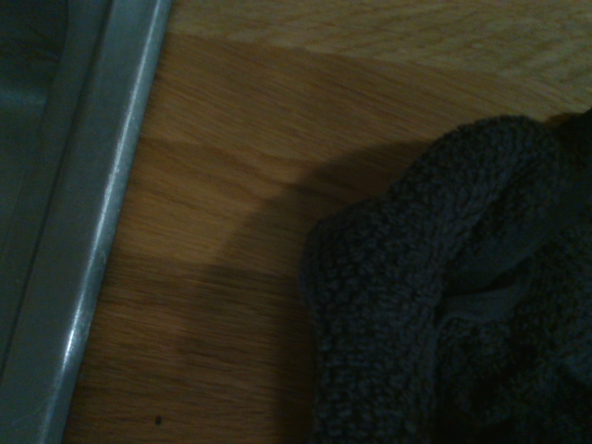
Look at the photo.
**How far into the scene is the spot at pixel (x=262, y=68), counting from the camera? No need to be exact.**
23 centimeters

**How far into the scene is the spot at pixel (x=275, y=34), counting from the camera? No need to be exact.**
23 centimeters

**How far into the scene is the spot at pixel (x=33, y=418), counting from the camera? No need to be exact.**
20 centimeters

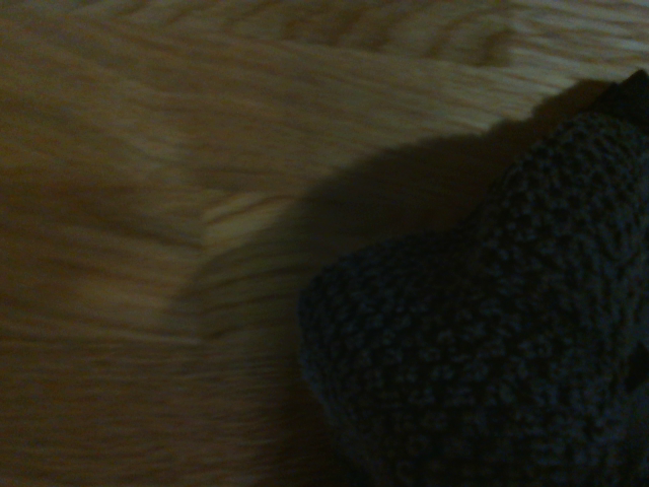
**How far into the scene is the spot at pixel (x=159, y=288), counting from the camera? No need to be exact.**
19 centimeters

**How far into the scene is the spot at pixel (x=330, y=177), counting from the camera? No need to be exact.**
19 centimeters

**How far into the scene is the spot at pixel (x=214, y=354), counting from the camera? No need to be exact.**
19 centimeters

